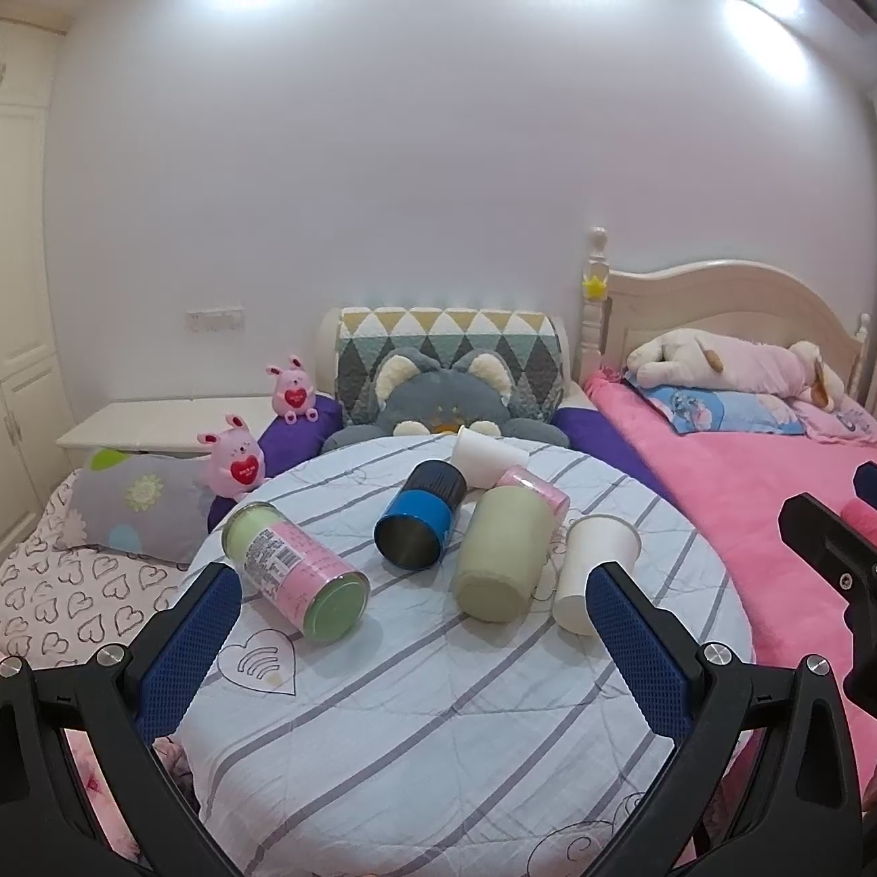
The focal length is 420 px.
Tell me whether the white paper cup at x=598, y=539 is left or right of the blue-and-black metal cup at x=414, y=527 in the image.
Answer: Right
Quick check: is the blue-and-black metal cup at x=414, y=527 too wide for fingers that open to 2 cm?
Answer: Yes
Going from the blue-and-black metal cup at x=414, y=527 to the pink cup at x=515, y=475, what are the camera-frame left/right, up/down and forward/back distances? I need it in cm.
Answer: 10.2 cm right, 4.1 cm up, 5.0 cm forward
